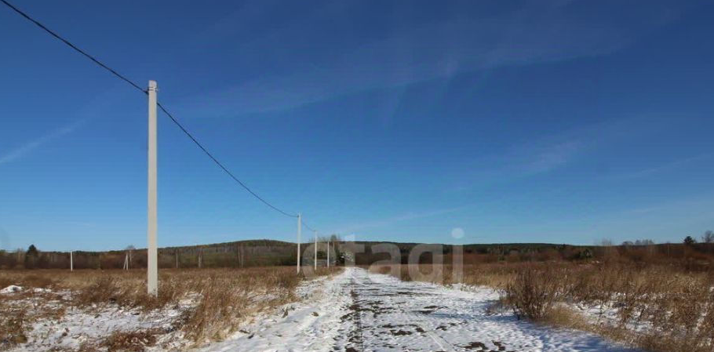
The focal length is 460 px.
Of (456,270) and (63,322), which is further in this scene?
(456,270)

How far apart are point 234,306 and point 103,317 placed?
11.2 feet

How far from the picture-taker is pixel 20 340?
328 inches

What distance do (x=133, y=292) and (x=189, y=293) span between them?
165 centimetres

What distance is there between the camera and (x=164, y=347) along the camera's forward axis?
8.05 meters

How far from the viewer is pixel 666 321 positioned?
8.55 m

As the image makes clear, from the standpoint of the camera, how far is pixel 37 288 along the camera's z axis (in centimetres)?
2086

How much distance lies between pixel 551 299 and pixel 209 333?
25.1 feet

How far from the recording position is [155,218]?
12548 millimetres

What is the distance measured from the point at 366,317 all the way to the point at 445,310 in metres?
2.48

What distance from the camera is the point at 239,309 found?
11725 millimetres

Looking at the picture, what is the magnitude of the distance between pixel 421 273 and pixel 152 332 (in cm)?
3148

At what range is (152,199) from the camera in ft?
41.4

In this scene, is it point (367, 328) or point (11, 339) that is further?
point (367, 328)

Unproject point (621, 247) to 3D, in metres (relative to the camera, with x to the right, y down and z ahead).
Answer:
(34.47, 9.39, 57.52)

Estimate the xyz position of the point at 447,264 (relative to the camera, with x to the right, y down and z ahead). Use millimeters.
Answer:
(10083, 9837, 49811)

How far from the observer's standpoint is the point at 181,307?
507 inches

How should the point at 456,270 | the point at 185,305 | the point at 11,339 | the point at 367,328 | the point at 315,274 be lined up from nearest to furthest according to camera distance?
1. the point at 11,339
2. the point at 367,328
3. the point at 185,305
4. the point at 456,270
5. the point at 315,274

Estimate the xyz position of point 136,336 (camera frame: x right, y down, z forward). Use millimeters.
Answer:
(-3845, 2833, 8270)

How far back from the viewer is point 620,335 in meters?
7.99

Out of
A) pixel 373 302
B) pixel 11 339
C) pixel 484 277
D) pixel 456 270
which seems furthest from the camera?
pixel 456 270

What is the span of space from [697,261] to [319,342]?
133 ft

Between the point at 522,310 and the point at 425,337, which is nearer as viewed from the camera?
the point at 425,337
